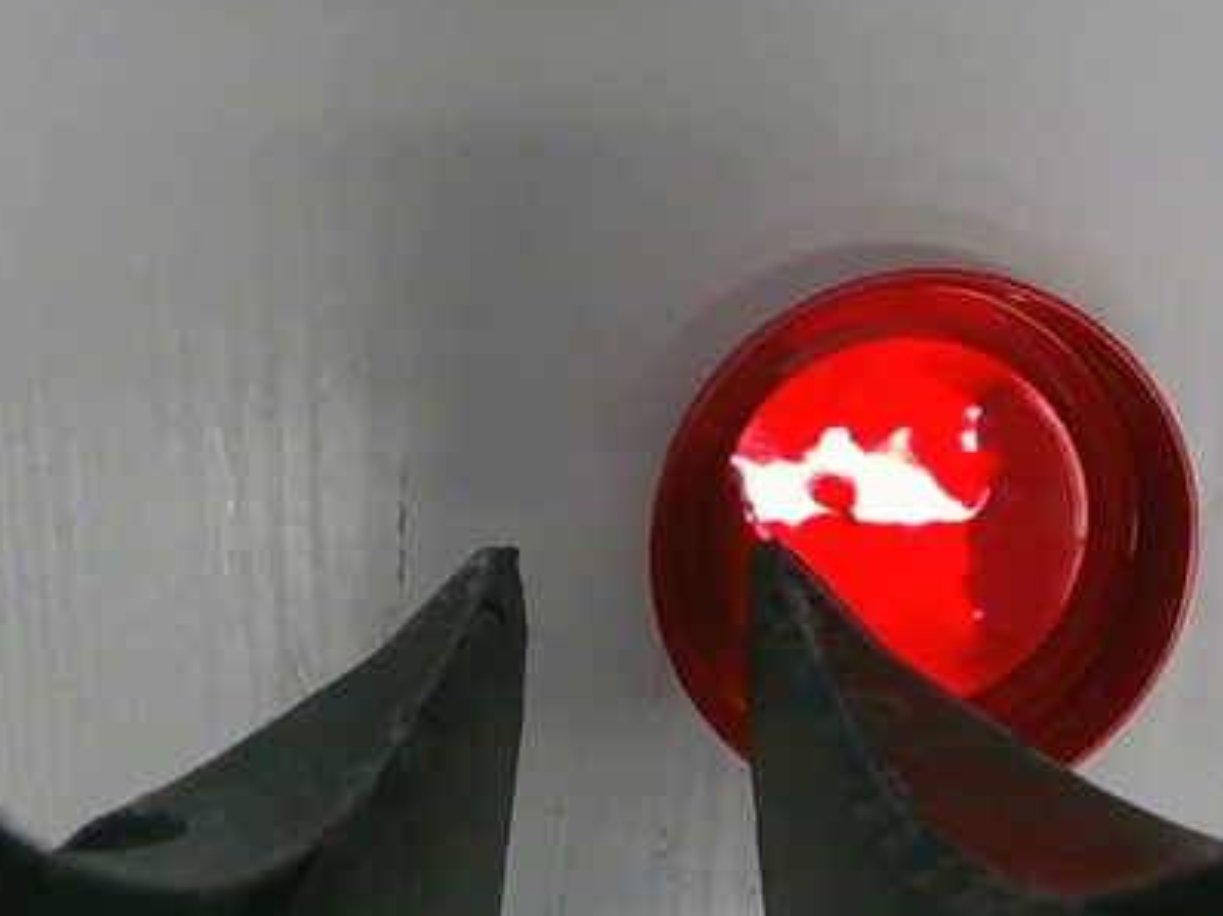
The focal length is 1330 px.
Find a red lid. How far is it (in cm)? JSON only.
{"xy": [926, 434], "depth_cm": 16.3}
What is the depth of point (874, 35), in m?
0.159
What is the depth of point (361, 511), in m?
0.163
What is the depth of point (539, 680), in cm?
16.7
